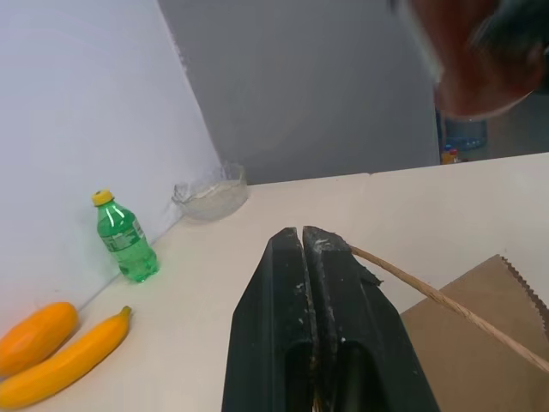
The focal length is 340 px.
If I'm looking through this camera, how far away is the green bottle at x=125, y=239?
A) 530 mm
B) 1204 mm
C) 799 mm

A) 530 mm

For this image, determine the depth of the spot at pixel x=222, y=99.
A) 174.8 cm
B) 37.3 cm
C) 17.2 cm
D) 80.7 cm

D) 80.7 cm

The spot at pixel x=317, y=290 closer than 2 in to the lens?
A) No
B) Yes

A) No

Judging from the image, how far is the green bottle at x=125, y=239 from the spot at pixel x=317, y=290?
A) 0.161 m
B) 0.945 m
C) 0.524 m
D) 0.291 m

C) 0.524 m

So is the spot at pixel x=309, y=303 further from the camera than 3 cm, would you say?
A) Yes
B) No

A) Yes

